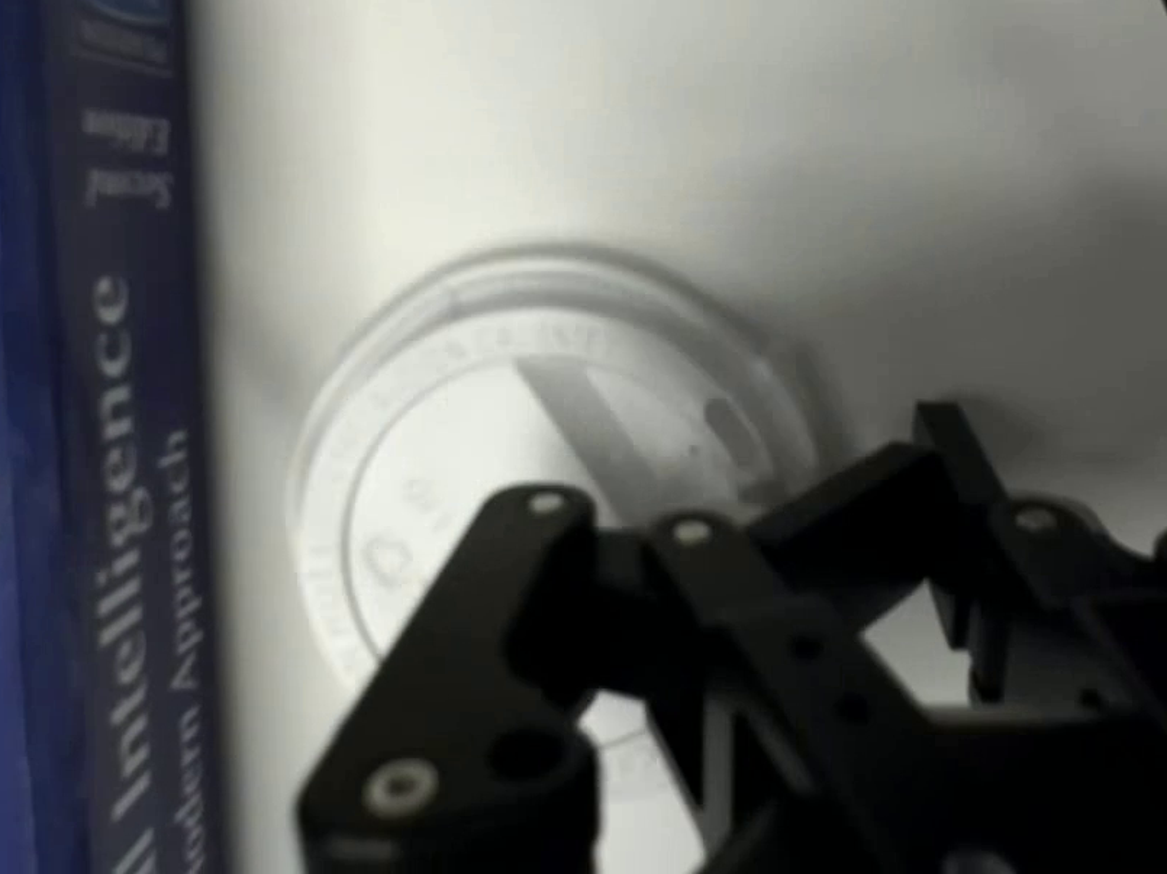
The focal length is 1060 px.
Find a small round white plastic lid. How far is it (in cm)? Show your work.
Pixel: (551, 368)
Opposite edges: (290, 525), (745, 330)
Apparent span = √((745 − 290)² + (525 − 330)²) = 495 px
Actual span ≈ 7.9 cm
Depth = focal length × actual span ÷ apparent span = 1060 × 7.9 ÷ 495 = 16.9 cm
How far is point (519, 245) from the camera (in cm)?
17.1
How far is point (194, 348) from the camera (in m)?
0.169
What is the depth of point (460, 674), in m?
0.099
